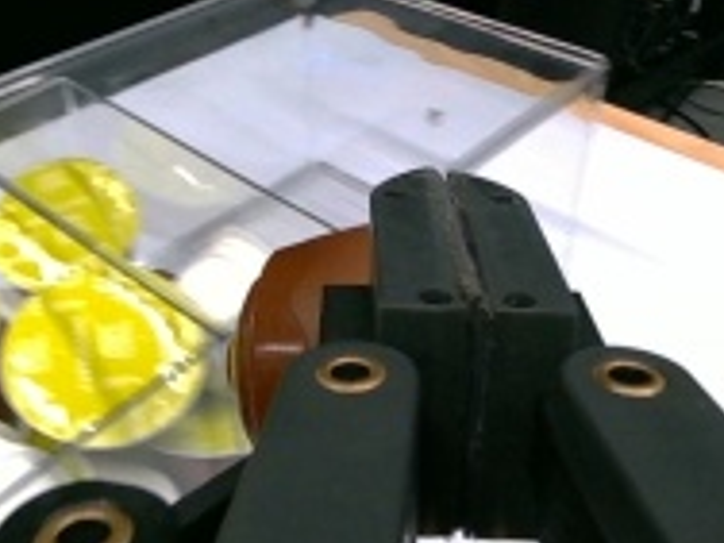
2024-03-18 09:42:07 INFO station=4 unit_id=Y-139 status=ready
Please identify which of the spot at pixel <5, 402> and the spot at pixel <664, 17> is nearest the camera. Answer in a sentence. Between the spot at pixel <5, 402> and the spot at pixel <664, 17>, the one that comes first in depth is the spot at pixel <5, 402>.
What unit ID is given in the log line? Y-139
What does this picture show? A black robot gripper is in front of a clear plastic container, with a shiny brown object beside it and round yellow-topped items on the left.
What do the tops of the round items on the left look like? They have a mottled yellow pattern with paler patches.
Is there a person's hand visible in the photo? No, there is no hand in view.
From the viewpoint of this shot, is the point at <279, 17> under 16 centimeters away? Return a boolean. false
